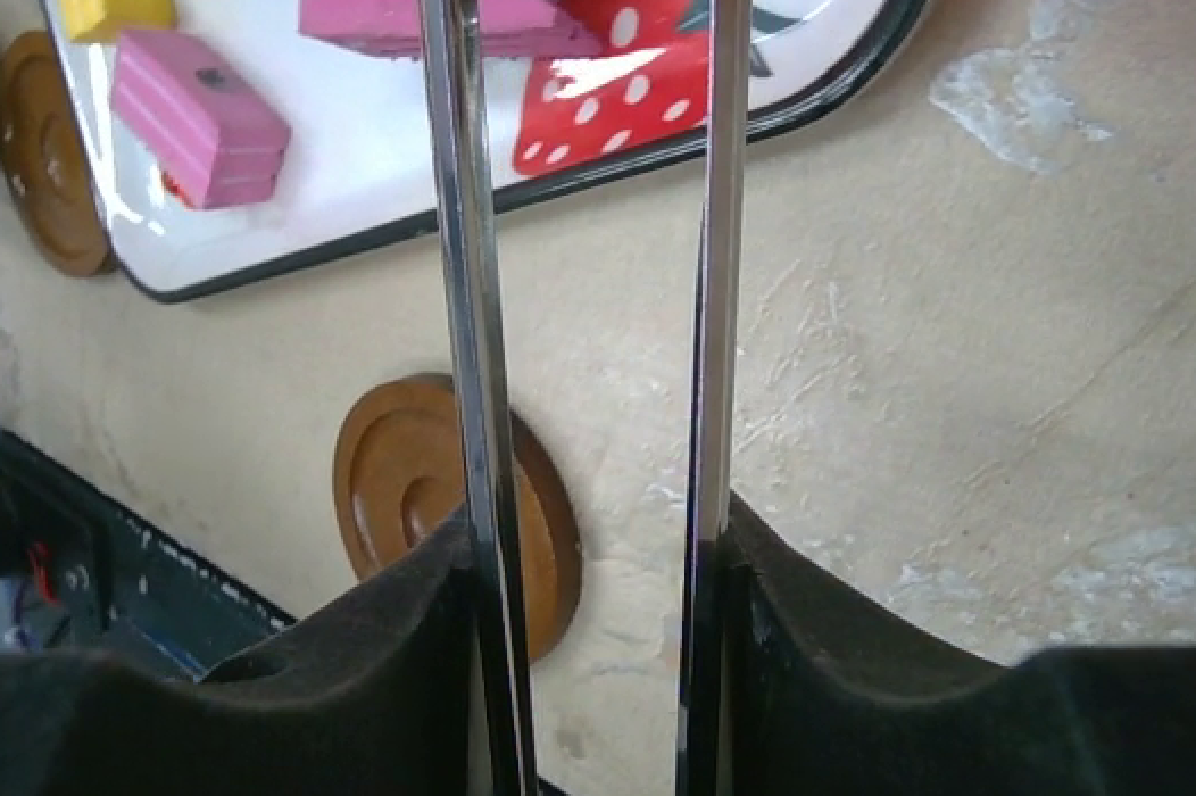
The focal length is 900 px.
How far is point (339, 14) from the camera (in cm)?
22.1
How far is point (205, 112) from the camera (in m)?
0.295
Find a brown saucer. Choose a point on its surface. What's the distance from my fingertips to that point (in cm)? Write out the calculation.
Where the fingertips would meet: at (601, 491), depth: about 15.0 cm
Brown saucer: at (39, 146), depth: about 41.7 cm
Ahead = object depth - fingertip depth = 41.7 - 15.0 = 26.7 cm
Right of the fingertips: about -26.7 cm
Down from the fingertips: about -13.4 cm
Distance = sqrt(ahead^2 + right^2 + down^2) = sqrt(26.7^2 + (-26.7)^2 + (-13.4)^2) = 40.1 cm
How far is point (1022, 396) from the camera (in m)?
0.196
